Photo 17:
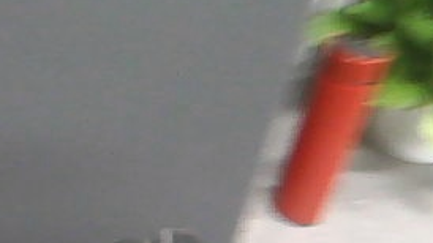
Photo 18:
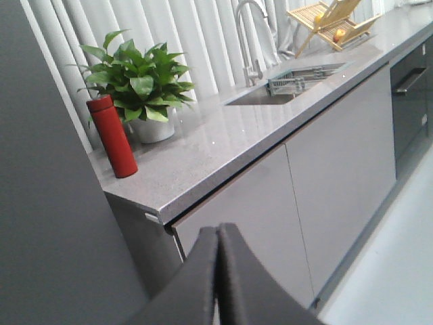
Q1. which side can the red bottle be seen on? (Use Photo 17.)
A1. right

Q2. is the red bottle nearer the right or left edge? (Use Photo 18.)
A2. left

